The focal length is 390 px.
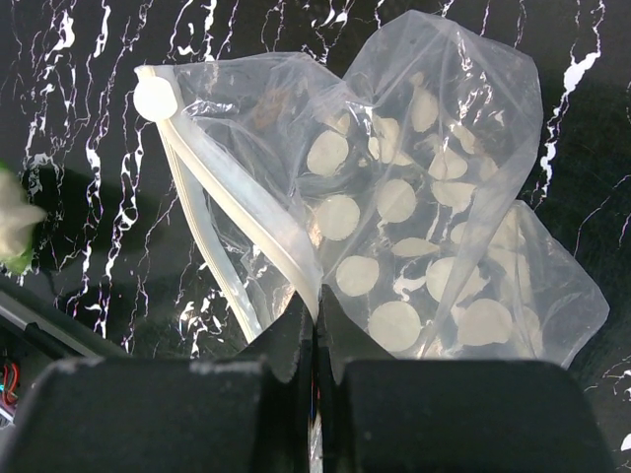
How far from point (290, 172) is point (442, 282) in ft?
0.456

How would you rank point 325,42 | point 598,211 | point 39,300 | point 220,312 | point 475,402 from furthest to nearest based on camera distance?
point 39,300 → point 220,312 → point 325,42 → point 598,211 → point 475,402

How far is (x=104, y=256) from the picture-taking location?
403mm

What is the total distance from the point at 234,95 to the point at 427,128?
15.5cm

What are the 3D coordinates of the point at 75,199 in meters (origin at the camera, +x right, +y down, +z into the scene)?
(-0.264, -0.045, 0.414)

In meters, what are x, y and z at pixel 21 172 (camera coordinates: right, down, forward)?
(-0.346, -0.079, 0.442)

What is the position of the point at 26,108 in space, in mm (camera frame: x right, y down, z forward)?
(-335, -151, 436)

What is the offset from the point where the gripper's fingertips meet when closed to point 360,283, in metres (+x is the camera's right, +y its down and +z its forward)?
(0.032, 0.012, 0.139)

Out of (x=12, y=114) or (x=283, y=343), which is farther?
(x=12, y=114)

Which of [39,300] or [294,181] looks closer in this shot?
[294,181]

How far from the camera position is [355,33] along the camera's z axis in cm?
30.2

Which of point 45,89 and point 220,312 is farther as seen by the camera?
point 45,89

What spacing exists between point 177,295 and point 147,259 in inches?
1.96

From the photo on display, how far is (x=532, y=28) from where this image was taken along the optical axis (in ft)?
0.854

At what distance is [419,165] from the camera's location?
279 millimetres

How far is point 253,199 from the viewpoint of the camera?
134mm

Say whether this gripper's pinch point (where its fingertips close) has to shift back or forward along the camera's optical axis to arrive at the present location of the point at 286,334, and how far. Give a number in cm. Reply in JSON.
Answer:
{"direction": "back", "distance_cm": 5.7}

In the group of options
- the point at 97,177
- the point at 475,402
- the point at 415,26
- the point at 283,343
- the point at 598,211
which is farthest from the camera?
the point at 97,177

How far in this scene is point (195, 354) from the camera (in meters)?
0.367

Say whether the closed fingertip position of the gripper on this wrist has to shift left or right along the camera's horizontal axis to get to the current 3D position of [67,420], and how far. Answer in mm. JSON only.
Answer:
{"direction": "left", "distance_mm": 18}

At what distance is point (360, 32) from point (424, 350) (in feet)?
0.813

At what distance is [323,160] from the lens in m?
0.291

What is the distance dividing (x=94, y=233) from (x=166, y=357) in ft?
0.504

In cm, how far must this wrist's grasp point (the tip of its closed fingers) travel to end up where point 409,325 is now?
15.5

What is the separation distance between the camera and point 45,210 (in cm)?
43.1

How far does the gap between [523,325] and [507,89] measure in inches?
6.43

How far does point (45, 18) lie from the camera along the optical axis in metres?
0.419
